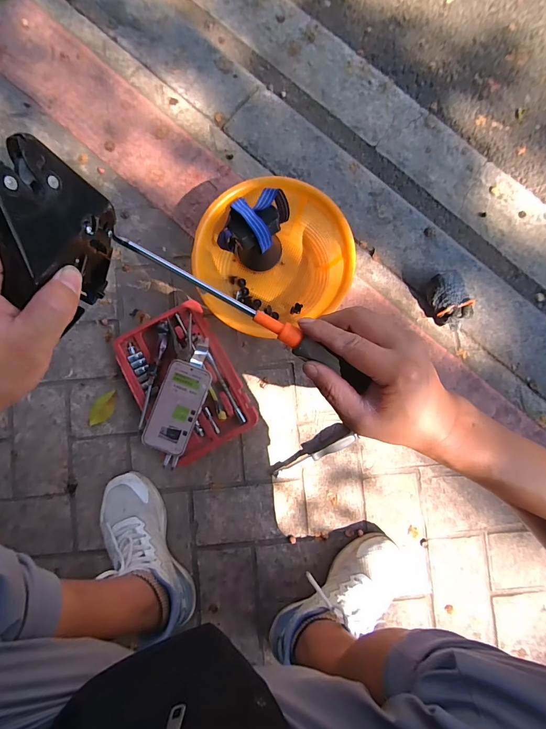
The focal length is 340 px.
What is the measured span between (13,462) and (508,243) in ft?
3.727

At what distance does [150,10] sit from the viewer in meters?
0.721

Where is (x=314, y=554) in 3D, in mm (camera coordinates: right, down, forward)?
(76, 352, 628)

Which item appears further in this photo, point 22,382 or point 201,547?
point 201,547

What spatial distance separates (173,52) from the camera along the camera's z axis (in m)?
0.712

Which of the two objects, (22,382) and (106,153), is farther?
(106,153)

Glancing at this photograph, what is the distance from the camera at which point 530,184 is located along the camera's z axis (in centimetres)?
79.6

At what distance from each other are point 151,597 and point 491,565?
0.617 meters

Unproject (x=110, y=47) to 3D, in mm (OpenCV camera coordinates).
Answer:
(-338, -657, 701)

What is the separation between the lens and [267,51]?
810 millimetres

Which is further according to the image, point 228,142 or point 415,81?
point 415,81

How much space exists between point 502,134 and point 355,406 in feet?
3.040

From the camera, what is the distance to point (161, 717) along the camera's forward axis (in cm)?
26.8

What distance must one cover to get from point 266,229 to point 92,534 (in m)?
0.624

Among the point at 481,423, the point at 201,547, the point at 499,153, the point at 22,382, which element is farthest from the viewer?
the point at 499,153

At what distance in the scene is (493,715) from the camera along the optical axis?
0.740 ft

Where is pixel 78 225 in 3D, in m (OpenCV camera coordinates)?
(-0.121, -0.086, 0.210)

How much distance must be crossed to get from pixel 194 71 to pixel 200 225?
41.9 cm

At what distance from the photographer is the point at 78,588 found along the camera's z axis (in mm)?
403

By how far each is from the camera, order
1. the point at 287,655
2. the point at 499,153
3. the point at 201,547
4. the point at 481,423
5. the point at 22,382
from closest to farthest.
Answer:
the point at 22,382 → the point at 481,423 → the point at 287,655 → the point at 201,547 → the point at 499,153

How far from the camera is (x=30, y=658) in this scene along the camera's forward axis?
295mm

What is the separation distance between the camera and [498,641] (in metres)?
0.633
